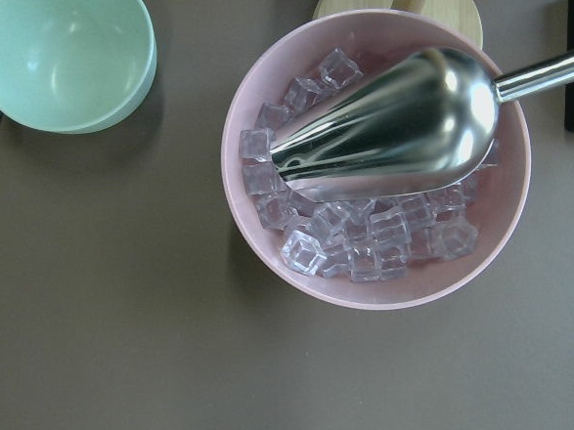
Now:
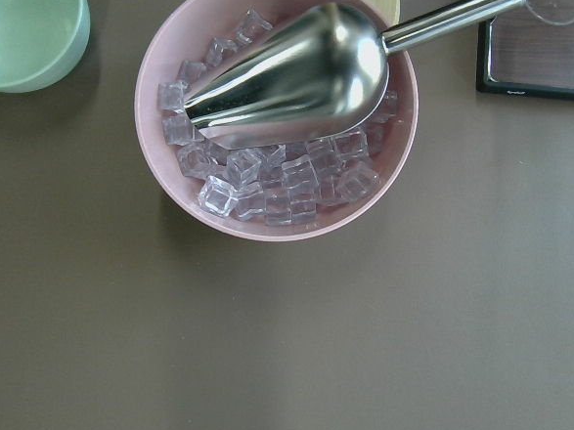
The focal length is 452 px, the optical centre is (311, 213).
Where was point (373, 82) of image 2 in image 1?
[485, 134]
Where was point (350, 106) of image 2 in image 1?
[457, 159]
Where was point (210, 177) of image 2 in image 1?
[295, 232]
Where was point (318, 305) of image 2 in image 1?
[399, 363]
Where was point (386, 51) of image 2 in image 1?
[500, 100]
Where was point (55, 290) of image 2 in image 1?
[117, 344]
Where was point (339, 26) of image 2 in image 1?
[449, 75]
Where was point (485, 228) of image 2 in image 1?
out of view
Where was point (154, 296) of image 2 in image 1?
[223, 352]
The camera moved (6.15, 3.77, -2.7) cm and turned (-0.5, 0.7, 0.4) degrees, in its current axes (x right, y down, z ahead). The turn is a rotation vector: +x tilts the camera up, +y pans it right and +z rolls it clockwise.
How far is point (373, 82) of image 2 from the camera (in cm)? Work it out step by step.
Match in image 1: (485, 134)
Lens distortion: small
Without the rotation = (485, 134) rotated by (0.5, -0.7, -0.4) degrees = (478, 129)
Parallax in x = 478 - 373 = 105 px
Pixels from centre = 478 - 311 = 167 px
Depth = (focal length * move right - pixels from centre * move ahead) / parallax = (452 * 6.15 - 167 * (-2.7)) / 105 = (2779.8 - (-450.9)) / 105 = 3230.7 / 105 = 30.8 cm
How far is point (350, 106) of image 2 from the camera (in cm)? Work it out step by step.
Match in image 1: (457, 159)
Lens distortion: small
Without the rotation = (457, 159) rotated by (0.5, -0.7, -0.4) degrees = (451, 154)
Parallax in x = 451 - 350 = 101 px
Pixels from centre = 451 - 311 = 140 px
Depth = (focal length * move right - pixels from centre * move ahead) / parallax = (452 * 6.15 - 140 * (-2.7)) / 101 = (2779.8 - (-378)) / 101 = 3157.8 / 101 = 31.3 cm
